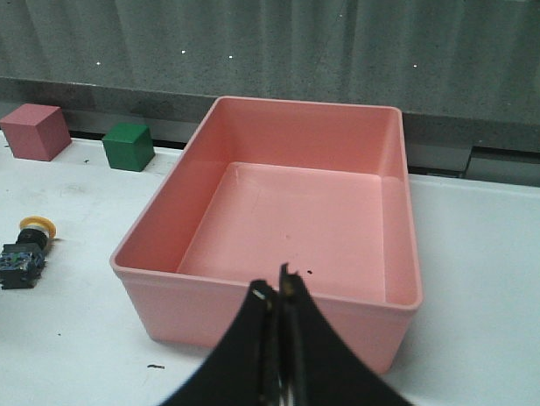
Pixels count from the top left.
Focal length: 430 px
viewer distance to the spot at [219, 67]:
65 cm
the spot at [117, 43] z-depth:
72 cm
which farther the spot at [353, 347] vs the spot at [305, 53]:
the spot at [305, 53]
the spot at [117, 43] to the spot at [353, 347] straight line:
63 cm
the spot at [281, 153] depth value:
60 cm
the spot at [378, 67] camera distance:
66 cm
distance camera to the spot at [195, 317]:
36 cm
